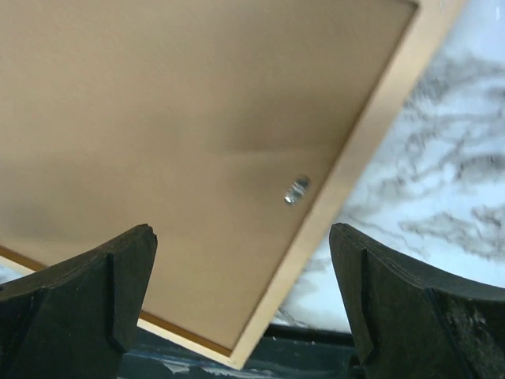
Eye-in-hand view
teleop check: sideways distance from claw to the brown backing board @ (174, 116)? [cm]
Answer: left by 4.5
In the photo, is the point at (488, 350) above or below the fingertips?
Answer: below
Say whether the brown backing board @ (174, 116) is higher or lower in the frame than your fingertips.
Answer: higher
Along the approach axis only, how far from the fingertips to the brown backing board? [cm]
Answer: 8.7
